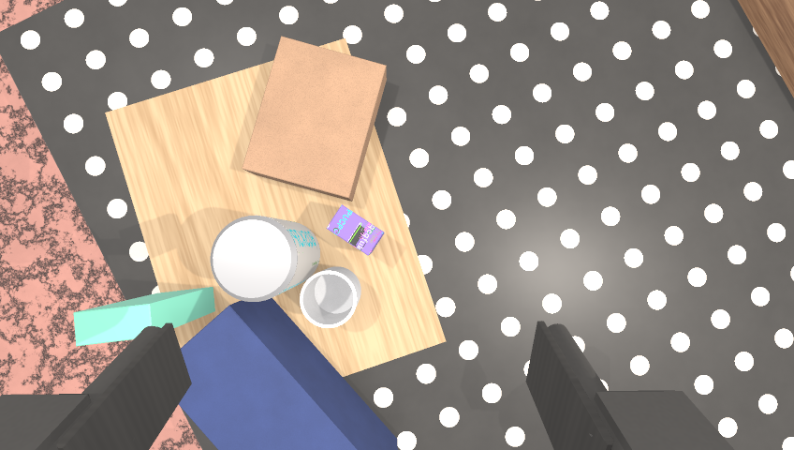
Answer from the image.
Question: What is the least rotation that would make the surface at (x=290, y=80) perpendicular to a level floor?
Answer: about 90 deg

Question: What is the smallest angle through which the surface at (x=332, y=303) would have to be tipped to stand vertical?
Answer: about 90 deg

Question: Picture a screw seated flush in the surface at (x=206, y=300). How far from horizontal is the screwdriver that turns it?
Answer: about 0 deg

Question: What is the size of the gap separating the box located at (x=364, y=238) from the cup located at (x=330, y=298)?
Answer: about 2.9 cm

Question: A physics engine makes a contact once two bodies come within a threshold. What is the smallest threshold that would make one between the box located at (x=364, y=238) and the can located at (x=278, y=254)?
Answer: about 2.3 cm

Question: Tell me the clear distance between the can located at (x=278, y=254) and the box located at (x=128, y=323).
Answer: about 5.6 cm

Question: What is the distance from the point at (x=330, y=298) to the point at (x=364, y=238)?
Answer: about 9.9 cm

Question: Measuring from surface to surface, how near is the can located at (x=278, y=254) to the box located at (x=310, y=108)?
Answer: about 4.0 cm

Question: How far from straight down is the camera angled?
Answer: about 3 deg

